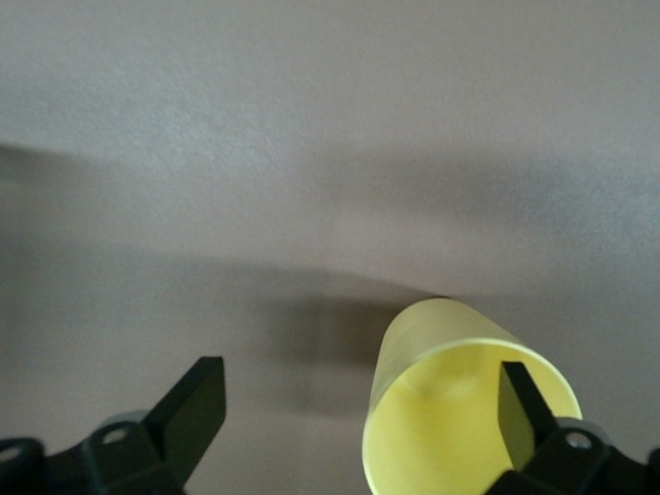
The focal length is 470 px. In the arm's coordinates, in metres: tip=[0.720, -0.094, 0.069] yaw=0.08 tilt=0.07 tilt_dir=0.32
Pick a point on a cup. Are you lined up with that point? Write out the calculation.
Cup: pixel (449, 399)
Spot straight below the gripper: (362, 386)
Offset right in the image ≈ 0.044 m
Offset up in the image ≈ -0.042 m
Image right, in the arm's axes = (cos(yaw), sin(yaw)) = (cos(0.08), sin(0.08)) = (0.997, 0.080)
Image up, in the arm's axes = (-sin(yaw), cos(yaw)) = (-0.080, 0.997)
Move = offset right × image right + offset up × image up = 0.044 × (0.997, 0.080) + (-0.042) × (-0.080, 0.997) = (0.047, -0.038) m
Target = tip + move = (0.720, -0.094) + (0.047, -0.038) = (0.767, -0.132) m
Length of the move = √(0.047² + (-0.038)²) = 0.060 m
Lined up (within 0.02 m)? 0.060 ≥ 0.02, so no
